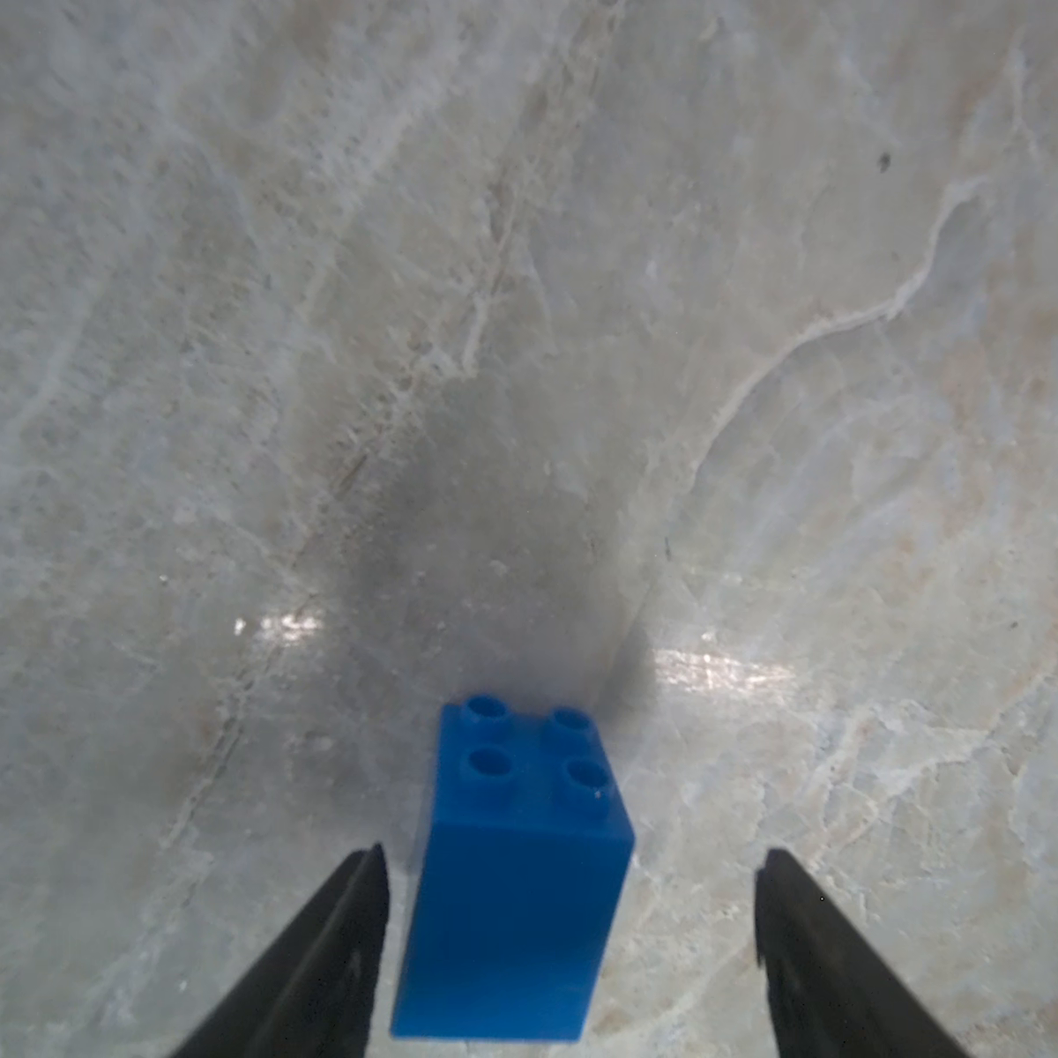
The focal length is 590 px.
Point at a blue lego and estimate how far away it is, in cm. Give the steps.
Location: (527, 846)
Opposite edges: (423, 863), (619, 894)
Span in pixels = √((619 − 423)² + (894 − 863)²) = 198 px
Real span ≈ 3.0 cm
Distance from the camera = focal length × real span / span in pixels = 590 × 3.0 / 198 = 8.9 cm
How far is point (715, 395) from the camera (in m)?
0.108
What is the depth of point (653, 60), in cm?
9.3
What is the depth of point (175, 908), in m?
0.116
